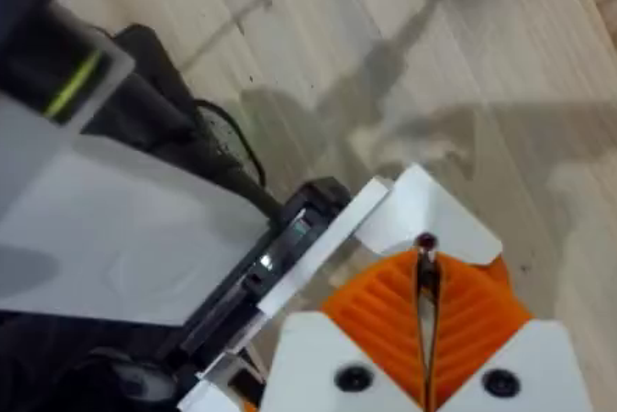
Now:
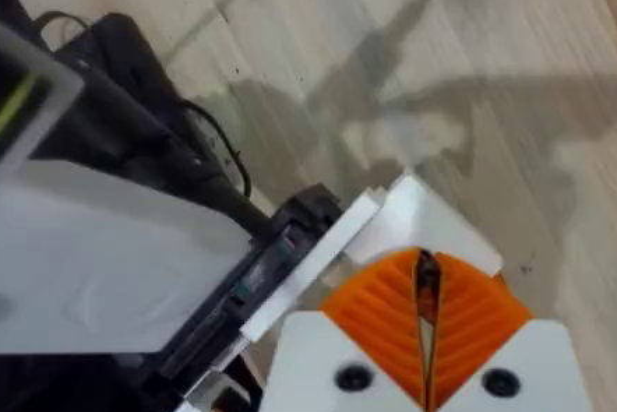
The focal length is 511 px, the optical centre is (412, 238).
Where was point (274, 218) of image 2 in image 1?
[287, 205]
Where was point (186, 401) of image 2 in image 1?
[203, 379]
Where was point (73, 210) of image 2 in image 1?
[117, 179]
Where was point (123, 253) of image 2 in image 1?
[157, 224]
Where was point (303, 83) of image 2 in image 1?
[313, 90]
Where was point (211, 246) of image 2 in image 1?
[233, 224]
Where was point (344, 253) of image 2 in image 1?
[354, 237]
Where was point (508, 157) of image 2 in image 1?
[508, 159]
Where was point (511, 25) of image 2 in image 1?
[510, 35]
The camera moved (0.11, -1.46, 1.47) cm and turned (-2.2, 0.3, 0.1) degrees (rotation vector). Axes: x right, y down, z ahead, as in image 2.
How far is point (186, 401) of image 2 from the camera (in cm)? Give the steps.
Same point in image 1: (203, 379)
Lens distortion: small
Without the rotation = (203, 379) rotated by (2.2, -0.3, -0.1) degrees = (202, 359)
Shift in y = 359 − 401 = -42 px
Pixels from centre = 359 − 238 = 121 px
Depth = (focal length × move down − pixels from centre × move ahead) ÷ shift = (511 × (-1.46) − 121 × 1.47) ÷ (-42) = (-746.06 − 177.87) ÷ (-42) = -923.93 ÷ (-42) = 22.0 cm
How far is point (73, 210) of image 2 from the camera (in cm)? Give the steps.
Same point in image 1: (117, 179)
Lens distortion: small
Without the rotation = (117, 179) rotated by (2.2, -0.3, -0.1) degrees = (112, 159)
Shift in y = 159 − 210 = -51 px
Pixels from centre = 159 − 238 = -79 px
Depth = (focal length × move down − pixels from centre × move ahead) ÷ shift = (511 × (-1.46) − (-79) × 1.47) ÷ (-51) = (-746.06 − (-116.13)) ÷ (-51) = -629.93 ÷ (-51) = 12.4 cm
